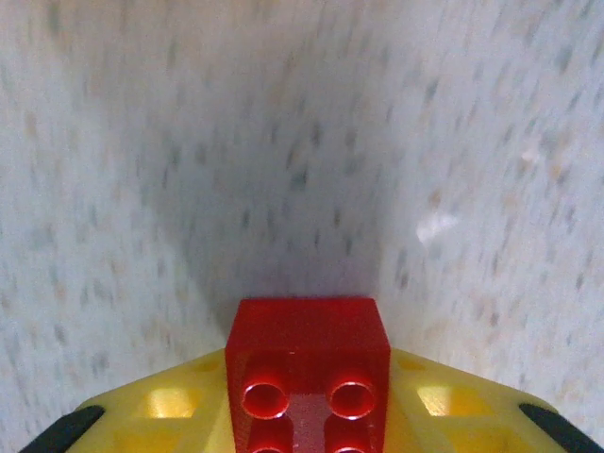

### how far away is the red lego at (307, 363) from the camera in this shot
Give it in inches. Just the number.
2.8

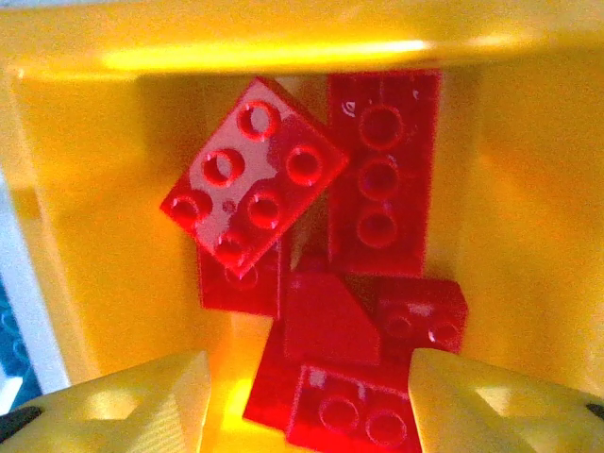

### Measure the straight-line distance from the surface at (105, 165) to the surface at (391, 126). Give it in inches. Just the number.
3.1

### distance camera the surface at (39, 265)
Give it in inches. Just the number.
3.3

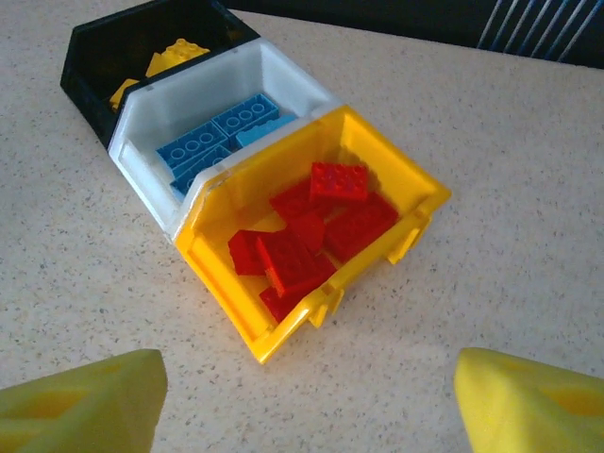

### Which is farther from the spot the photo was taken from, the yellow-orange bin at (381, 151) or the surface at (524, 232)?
surface at (524, 232)

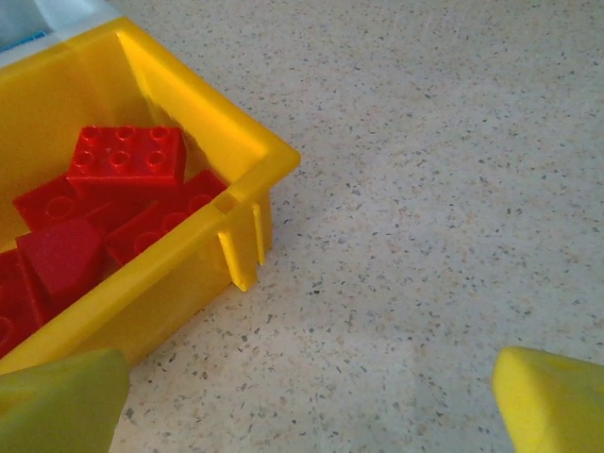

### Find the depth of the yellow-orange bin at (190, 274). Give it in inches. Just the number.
5.7

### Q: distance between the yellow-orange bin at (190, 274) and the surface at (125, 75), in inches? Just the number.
4.4

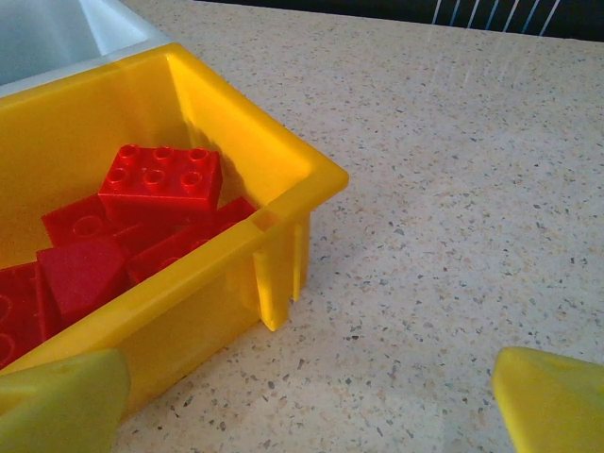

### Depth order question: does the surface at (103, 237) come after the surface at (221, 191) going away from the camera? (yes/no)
No

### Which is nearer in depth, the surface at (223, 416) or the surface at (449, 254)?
surface at (223, 416)

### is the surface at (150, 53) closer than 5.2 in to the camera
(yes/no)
No

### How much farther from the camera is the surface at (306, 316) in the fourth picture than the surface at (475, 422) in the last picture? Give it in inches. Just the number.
1.5

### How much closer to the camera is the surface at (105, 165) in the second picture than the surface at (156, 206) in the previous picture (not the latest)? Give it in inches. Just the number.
3.6

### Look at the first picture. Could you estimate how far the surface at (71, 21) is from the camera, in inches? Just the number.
2.7

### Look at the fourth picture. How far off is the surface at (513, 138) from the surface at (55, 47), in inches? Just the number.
10.8

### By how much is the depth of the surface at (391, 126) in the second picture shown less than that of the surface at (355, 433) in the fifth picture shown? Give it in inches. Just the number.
1.6

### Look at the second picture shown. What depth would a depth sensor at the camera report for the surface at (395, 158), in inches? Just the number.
4.3

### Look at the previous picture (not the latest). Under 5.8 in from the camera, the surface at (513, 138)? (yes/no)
No

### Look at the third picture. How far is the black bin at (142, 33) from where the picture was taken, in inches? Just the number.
15.6

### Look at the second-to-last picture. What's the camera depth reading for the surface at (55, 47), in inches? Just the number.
6.3

